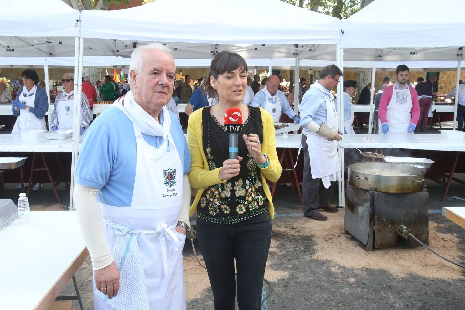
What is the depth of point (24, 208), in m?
2.279
